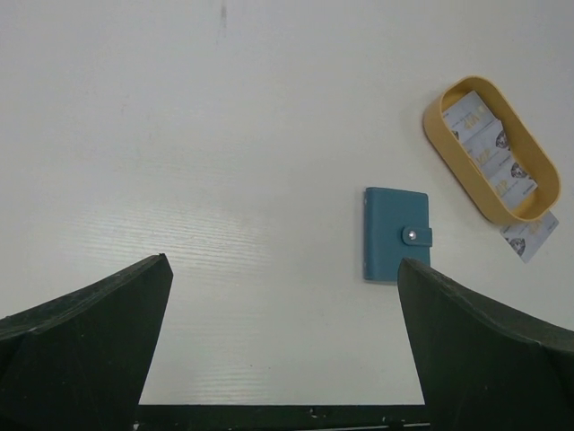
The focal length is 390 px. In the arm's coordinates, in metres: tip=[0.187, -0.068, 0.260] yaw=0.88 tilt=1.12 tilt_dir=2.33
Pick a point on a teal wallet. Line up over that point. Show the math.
Teal wallet: at (396, 208)
Where the gripper would land: (234, 289)
Gap right in the picture ≈ 0.176 m
Gap up in the picture ≈ 0.092 m
Picture right, in the arm's axes = (cos(yaw), sin(yaw)) = (cos(0.88), sin(0.88)) = (0.637, 0.771)
Picture up, in the arm's axes = (-sin(yaw), cos(yaw)) = (-0.771, 0.637)
Move = gap right · picture right + gap up · picture up = 0.176 · (0.637, 0.771) + 0.092 · (-0.771, 0.637) = (0.041, 0.194) m
New position = tip + move = (0.187, -0.068) + (0.041, 0.194) = (0.228, 0.126) m
Length of the move = √(0.041² + 0.194²) = 0.198 m
Lined up to begin with (within 0.02 m)? 0.198 ≥ 0.02, so no
